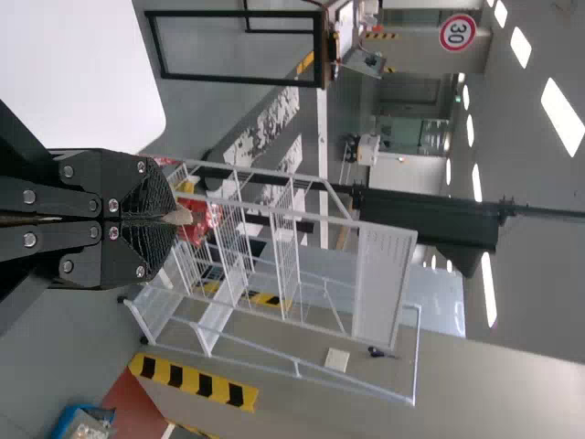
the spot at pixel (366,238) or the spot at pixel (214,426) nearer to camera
spot at pixel (366,238)
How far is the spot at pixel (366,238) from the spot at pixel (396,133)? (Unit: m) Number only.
8.67
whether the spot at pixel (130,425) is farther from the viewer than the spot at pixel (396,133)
no
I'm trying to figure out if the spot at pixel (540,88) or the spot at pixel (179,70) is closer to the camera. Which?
spot at pixel (179,70)
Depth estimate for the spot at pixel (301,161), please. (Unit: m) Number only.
4.86
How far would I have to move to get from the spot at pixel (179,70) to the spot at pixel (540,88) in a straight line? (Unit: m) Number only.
4.06
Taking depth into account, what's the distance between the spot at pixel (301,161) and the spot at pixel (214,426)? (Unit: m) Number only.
3.38
